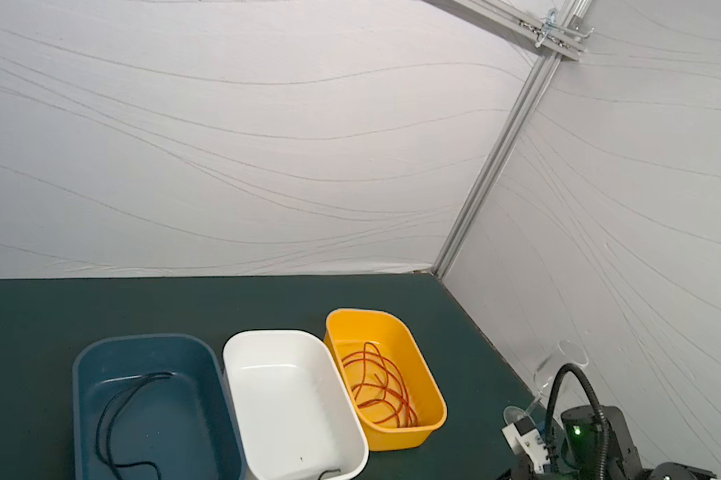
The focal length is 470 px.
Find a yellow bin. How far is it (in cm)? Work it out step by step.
Position in the image: (352, 325)
Edges: (357, 309), (416, 445)
Size in the image = √((416 − 357)² + (445 − 309)²) = 148 px
True size ≈ 25.5 cm
Depth = focal length × true size / size in the image = 470 × 25.5 / 148 = 81.0 cm
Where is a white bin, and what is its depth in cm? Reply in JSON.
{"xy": [301, 431], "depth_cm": 67.6}
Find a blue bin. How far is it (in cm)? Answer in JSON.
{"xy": [177, 429], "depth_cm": 60.3}
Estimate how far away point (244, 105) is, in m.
0.73
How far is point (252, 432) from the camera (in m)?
0.64
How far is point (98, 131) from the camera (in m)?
0.65
